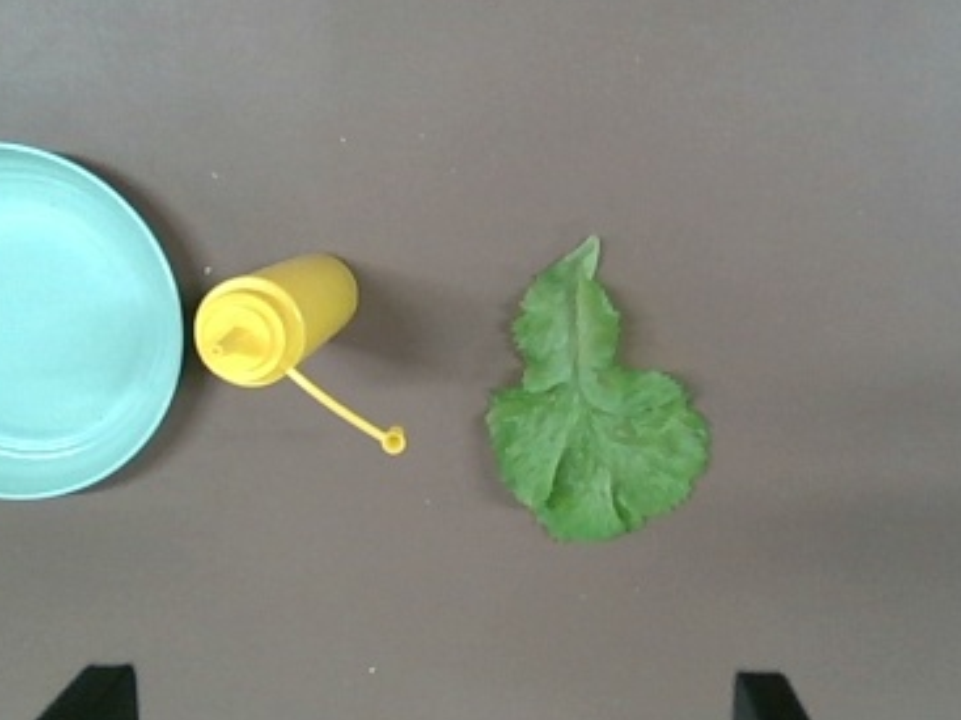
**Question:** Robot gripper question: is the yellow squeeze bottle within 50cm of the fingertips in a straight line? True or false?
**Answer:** True.

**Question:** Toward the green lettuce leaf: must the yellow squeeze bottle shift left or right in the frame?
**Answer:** right

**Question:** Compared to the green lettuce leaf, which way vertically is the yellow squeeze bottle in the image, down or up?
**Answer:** up

